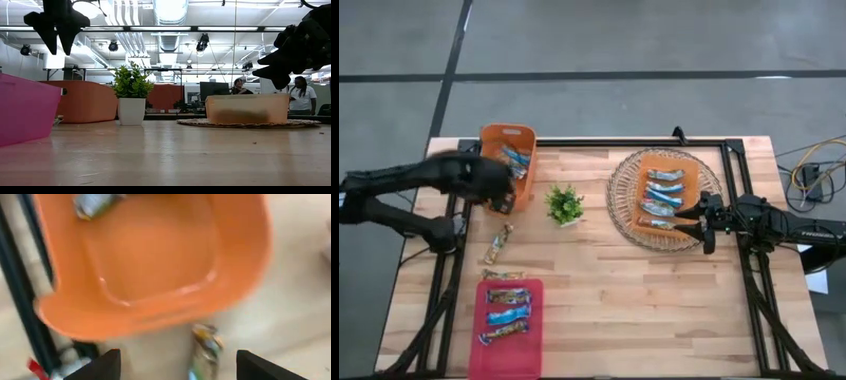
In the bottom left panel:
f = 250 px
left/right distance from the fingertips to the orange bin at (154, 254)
left 1.3 centimeters
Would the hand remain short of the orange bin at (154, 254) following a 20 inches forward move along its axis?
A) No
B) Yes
A
